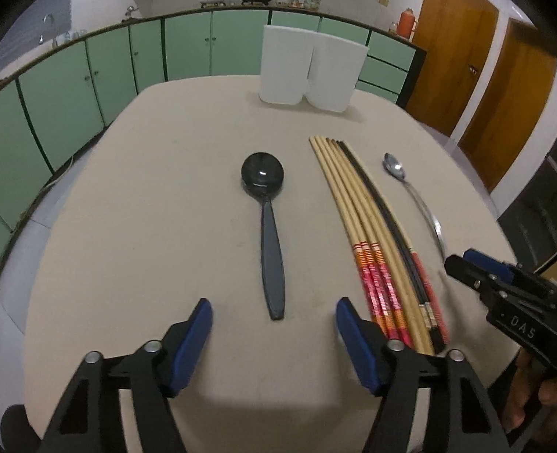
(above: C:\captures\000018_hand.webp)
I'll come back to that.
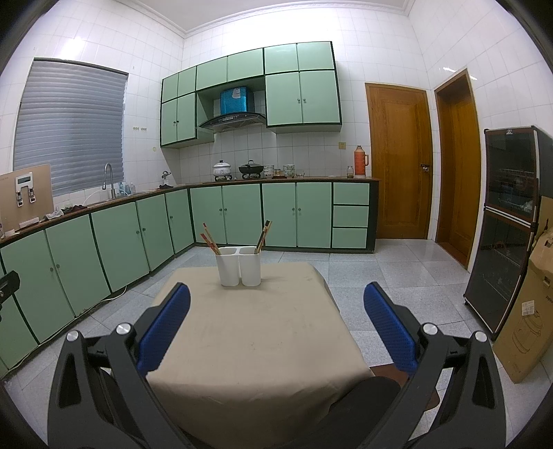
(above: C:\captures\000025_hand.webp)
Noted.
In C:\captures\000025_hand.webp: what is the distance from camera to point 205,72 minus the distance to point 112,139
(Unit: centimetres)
35.0 centimetres

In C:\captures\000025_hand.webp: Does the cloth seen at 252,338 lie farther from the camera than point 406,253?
no

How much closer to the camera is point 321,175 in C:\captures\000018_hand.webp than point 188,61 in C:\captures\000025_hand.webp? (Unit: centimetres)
225.4 centimetres

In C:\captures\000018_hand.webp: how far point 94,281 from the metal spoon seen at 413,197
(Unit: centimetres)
30.8 centimetres

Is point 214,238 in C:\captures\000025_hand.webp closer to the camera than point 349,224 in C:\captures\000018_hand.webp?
no

